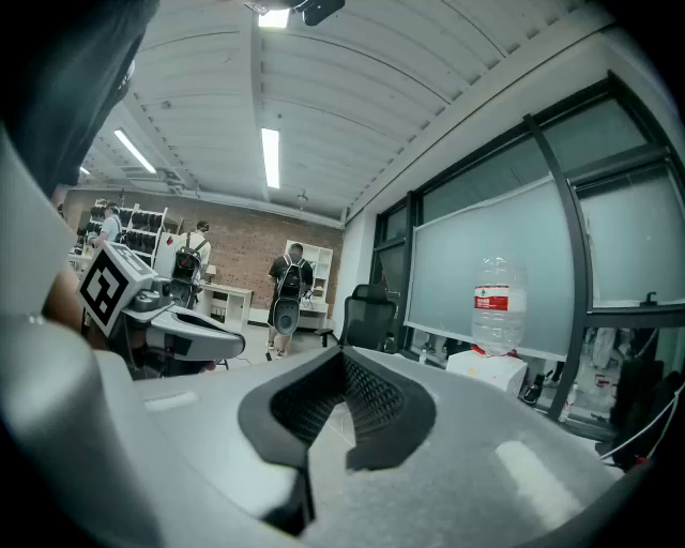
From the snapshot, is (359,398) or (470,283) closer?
(359,398)

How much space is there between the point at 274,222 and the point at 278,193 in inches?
24.26

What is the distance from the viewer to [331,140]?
1.65 metres

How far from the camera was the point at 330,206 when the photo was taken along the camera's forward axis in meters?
3.25

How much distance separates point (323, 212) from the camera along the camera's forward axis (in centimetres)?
353.8

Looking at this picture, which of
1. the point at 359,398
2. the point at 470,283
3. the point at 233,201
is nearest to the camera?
the point at 359,398

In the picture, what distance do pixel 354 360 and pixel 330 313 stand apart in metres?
3.39

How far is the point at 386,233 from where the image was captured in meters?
2.69

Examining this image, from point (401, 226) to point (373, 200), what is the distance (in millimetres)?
646

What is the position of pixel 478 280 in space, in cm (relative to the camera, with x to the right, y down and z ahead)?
(61.2, 5.2, 60.3)

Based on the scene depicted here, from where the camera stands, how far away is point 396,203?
2387 millimetres

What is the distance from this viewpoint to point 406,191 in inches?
80.68

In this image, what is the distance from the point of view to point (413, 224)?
1.97 metres

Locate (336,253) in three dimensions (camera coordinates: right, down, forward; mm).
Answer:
(-136, -363, 3558)

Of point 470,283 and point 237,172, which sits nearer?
point 470,283

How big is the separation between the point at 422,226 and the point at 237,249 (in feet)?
10.82

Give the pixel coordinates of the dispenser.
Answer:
(489, 374)

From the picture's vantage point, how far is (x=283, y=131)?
149.5 cm
